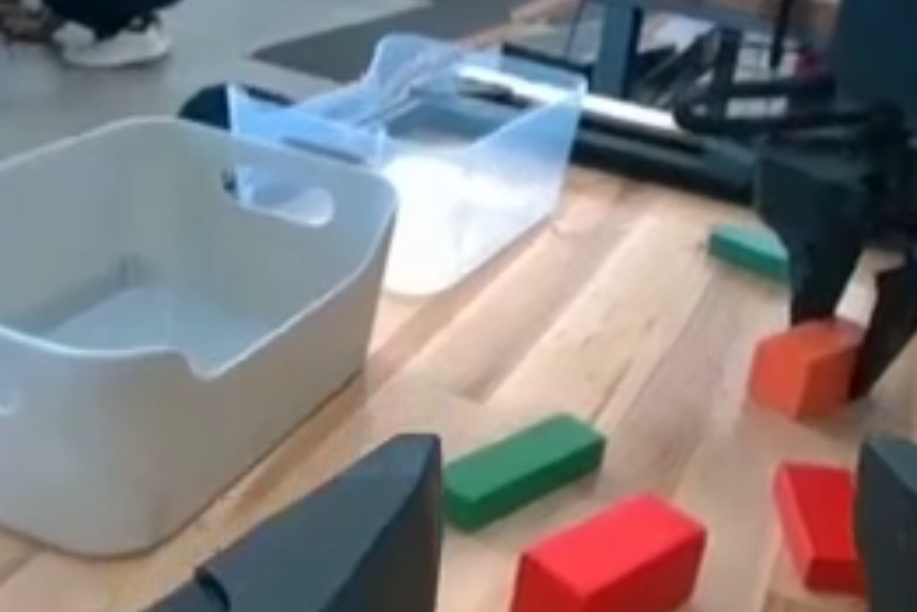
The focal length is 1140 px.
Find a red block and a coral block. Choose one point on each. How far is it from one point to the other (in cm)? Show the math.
Red block: at (607, 578), depth: about 34.8 cm
Coral block: at (803, 361), depth: about 50.5 cm
Gap in the image plane: about 11.0 cm
Depth gap = 50.5 - 34.8 = 15.7 cm
Distance = sqrt(gap in the image plane^2 + depth gap^2) = sqrt(11.0^2 + 15.7^2) = 19.2 cm
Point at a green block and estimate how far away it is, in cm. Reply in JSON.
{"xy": [523, 466], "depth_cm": 42.5}
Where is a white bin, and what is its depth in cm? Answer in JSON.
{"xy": [71, 403], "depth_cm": 33.3}
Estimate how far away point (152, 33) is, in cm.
390.3
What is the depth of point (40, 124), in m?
3.363
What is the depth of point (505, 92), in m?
0.758
